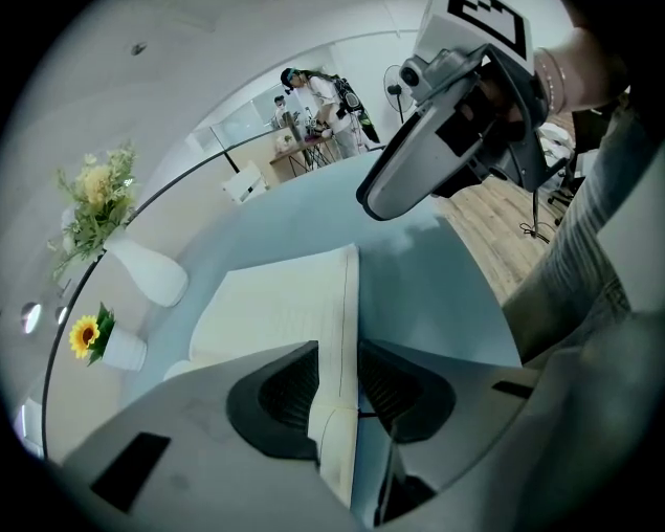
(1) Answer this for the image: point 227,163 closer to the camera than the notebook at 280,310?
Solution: No.
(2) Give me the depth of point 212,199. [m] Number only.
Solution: 0.689
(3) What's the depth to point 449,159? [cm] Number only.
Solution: 6.2
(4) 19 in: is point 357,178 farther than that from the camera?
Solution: No.
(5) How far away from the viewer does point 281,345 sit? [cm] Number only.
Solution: 12.6
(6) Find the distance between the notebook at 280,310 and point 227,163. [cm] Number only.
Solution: 115.5
